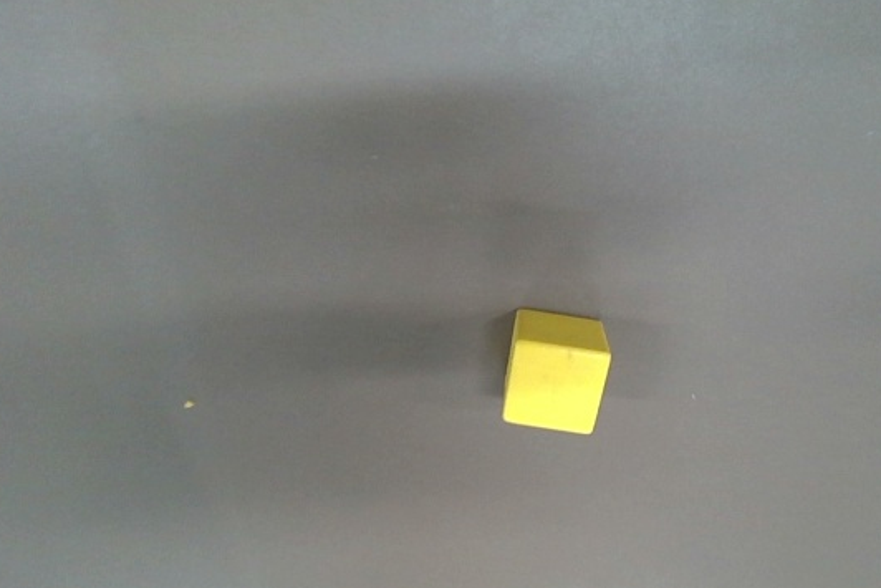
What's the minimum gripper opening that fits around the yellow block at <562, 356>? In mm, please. Around 50 mm
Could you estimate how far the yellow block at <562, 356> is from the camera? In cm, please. Around 33 cm
